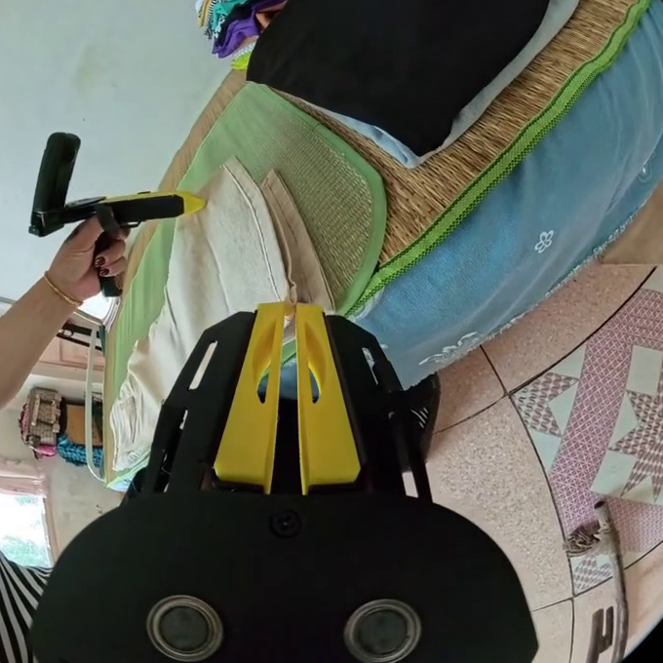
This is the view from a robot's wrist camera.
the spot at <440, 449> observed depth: 84 cm.
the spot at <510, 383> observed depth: 73 cm.
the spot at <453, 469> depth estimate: 80 cm.
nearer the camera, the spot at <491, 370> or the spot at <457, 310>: The spot at <457, 310>.
